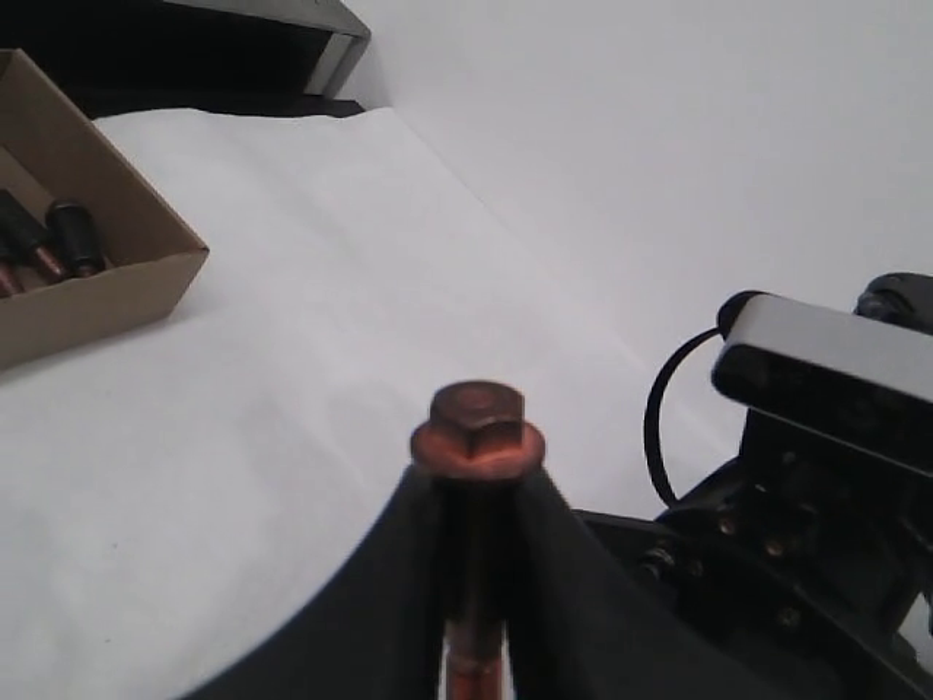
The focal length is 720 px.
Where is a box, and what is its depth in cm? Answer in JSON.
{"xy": [56, 156], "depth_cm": 37.5}
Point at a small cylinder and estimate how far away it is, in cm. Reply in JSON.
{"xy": [69, 219], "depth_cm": 35.8}
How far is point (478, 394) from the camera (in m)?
0.103
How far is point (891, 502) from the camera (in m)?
0.201
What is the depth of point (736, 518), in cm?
19.3
